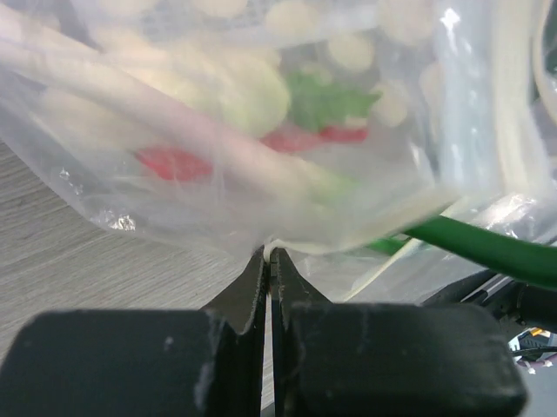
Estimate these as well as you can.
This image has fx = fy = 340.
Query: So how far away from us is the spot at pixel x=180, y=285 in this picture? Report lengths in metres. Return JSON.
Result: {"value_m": 0.312}
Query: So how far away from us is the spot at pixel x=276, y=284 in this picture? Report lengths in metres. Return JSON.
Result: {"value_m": 0.103}
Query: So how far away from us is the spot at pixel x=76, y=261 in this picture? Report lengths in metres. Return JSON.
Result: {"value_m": 0.280}
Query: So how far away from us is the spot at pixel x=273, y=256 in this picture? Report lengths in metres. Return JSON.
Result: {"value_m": 0.130}
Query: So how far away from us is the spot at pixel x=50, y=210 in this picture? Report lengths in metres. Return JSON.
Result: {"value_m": 0.271}
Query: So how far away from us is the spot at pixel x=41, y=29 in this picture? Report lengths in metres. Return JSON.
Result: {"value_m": 0.257}
